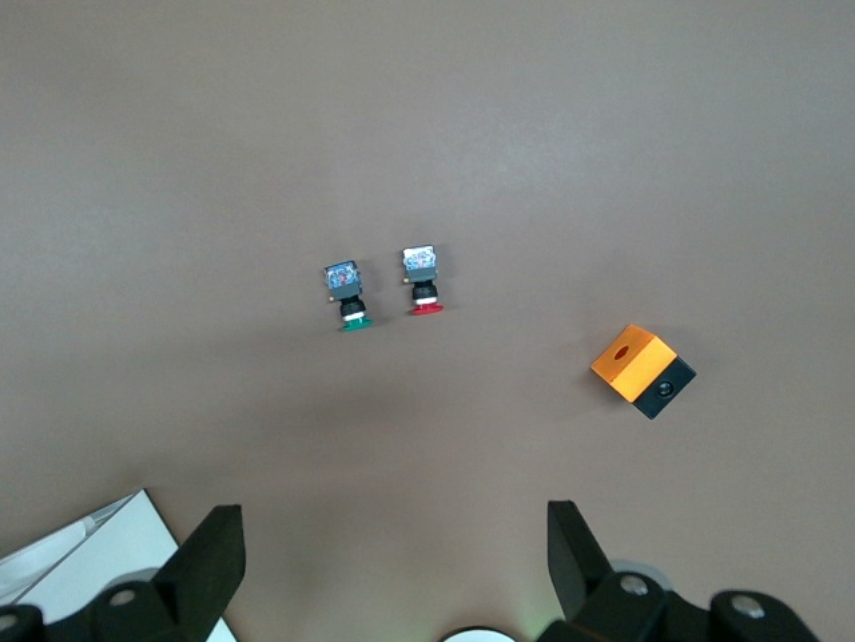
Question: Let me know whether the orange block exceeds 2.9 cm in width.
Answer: yes

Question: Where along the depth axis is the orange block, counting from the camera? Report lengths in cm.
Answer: The camera is 55.5 cm from the orange block.

